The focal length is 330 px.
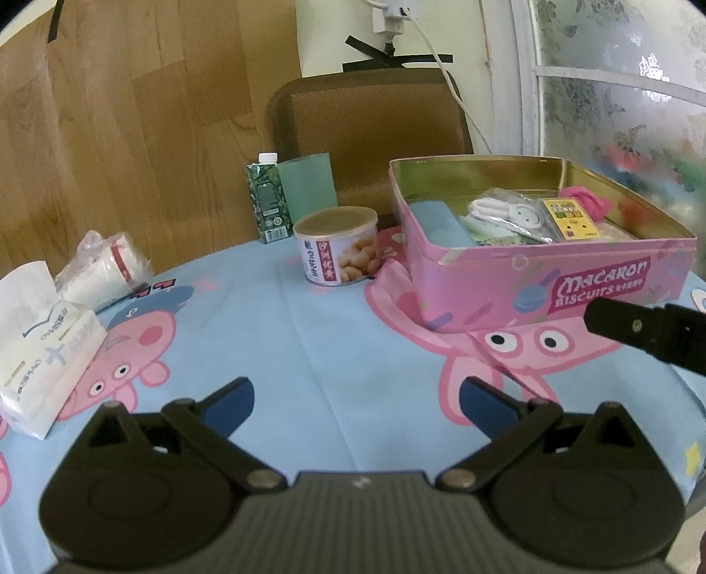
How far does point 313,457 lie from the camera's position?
153mm

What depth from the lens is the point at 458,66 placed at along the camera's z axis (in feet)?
1.577

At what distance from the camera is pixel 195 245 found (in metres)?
0.450

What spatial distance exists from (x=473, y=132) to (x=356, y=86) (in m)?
0.253

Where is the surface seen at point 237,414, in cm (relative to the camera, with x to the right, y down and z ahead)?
(-4.6, 4.2, 10.7)

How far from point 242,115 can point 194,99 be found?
7.9cm

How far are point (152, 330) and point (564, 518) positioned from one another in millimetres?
334

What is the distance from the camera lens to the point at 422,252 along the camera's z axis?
201 mm

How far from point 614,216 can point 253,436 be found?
425 mm

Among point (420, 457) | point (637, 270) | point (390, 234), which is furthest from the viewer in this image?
point (390, 234)

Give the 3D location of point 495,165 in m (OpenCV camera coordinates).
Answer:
(0.180, -0.180, 0.391)

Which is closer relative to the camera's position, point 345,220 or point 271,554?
point 271,554

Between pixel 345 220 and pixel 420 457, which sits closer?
pixel 420 457

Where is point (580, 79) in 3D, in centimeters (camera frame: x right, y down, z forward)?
(37.2, -37.5, 36.8)

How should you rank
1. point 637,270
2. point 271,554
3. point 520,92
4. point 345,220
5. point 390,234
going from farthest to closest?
point 520,92 → point 390,234 → point 345,220 → point 637,270 → point 271,554

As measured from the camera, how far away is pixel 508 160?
1.267 ft

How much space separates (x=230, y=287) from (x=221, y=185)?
0.202 metres

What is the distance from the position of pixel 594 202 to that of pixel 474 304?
0.811 ft

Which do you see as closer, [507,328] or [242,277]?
[507,328]

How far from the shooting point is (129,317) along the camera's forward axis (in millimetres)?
301

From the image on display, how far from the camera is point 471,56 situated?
476mm

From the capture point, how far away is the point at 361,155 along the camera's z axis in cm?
47.5

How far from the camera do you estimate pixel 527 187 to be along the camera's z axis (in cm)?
40.3
